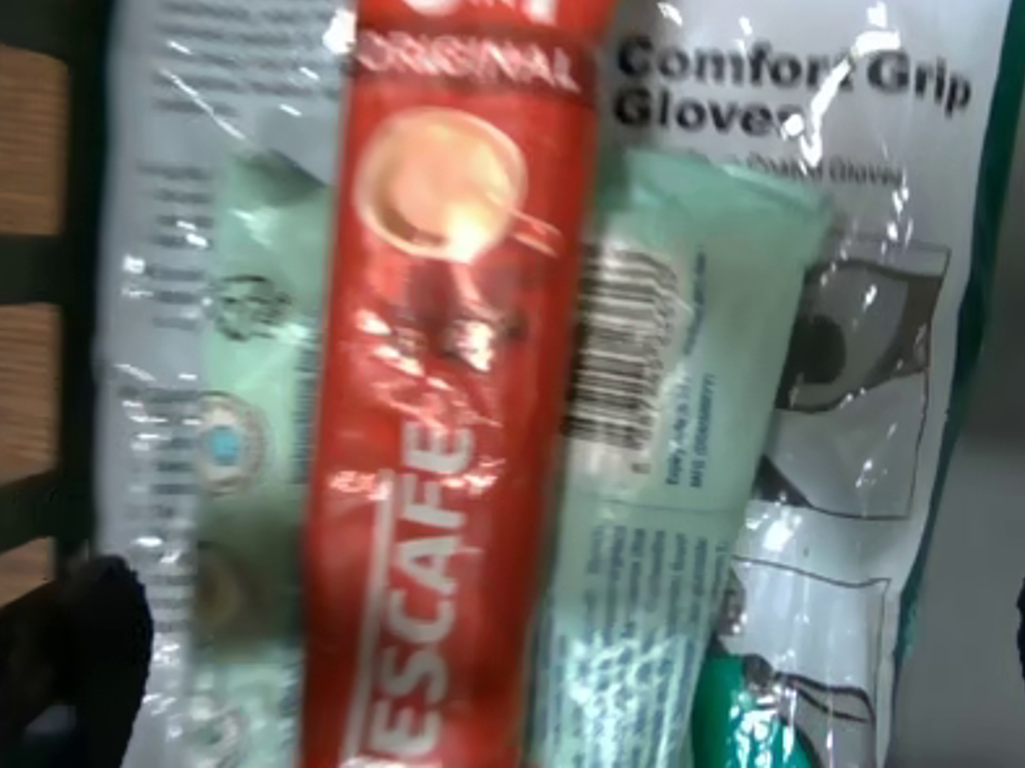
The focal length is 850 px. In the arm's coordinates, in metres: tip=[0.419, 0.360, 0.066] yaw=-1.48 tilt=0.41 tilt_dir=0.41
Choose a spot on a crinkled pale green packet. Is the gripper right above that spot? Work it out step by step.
Crinkled pale green packet: at (706, 230)
Spot straight below the gripper: (584, 590)
Error right in the picture: about 0.014 m
Error up in the picture: about 0.042 m
Picture right, in the arm's axes = (cos(yaw), sin(yaw)) = (cos(-1.48), sin(-1.48)) = (0.091, -0.996)
Picture up, in the arm's axes = (-sin(yaw), cos(yaw)) = (0.996, 0.091)
Move = error right * picture right + error up * picture up = 0.014 * (0.091, -0.996) + 0.042 * (0.996, 0.091) = (0.043, -0.010) m
New position = tip + move = (0.419, 0.360) + (0.043, -0.010) = (0.462, 0.350) m
Distance to move = sqrt(0.043^2 + (-0.010)^2) = 0.044 m
Lined up (within 0.02 m)? 0.044 >= 0.02, so no
